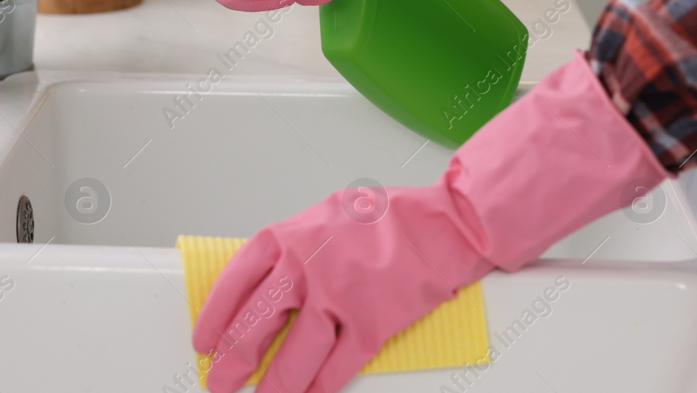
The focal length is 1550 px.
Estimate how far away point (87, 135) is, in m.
1.086
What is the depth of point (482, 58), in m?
1.053
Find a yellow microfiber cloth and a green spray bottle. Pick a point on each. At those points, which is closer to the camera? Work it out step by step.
Yellow microfiber cloth: at (397, 353), depth: about 82.6 cm
Green spray bottle: at (382, 10), depth: about 102.2 cm
Compare the depths: 82.6 < 102.2
Answer: yellow microfiber cloth
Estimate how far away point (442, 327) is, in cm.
82.8
